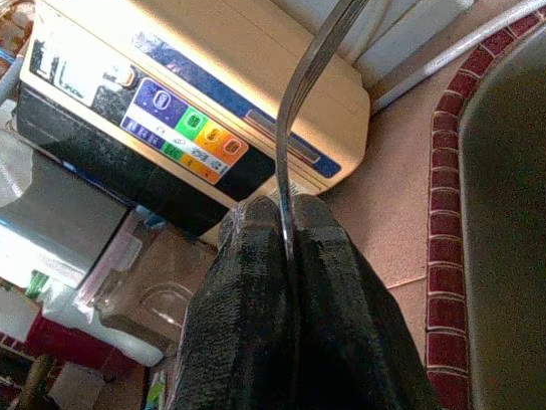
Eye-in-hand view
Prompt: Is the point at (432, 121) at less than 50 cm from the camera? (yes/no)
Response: Yes.

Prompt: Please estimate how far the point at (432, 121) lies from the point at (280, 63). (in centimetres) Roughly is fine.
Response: 13 cm.

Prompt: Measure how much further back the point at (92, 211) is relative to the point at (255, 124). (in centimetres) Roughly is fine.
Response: 12 cm.

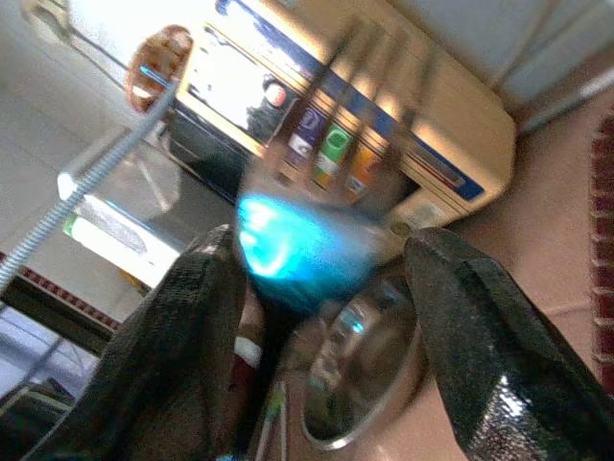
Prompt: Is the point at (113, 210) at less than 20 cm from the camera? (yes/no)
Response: No.

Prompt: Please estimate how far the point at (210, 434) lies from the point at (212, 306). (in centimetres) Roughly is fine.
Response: 2 cm.

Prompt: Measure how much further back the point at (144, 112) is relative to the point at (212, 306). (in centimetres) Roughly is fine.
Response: 40 cm.

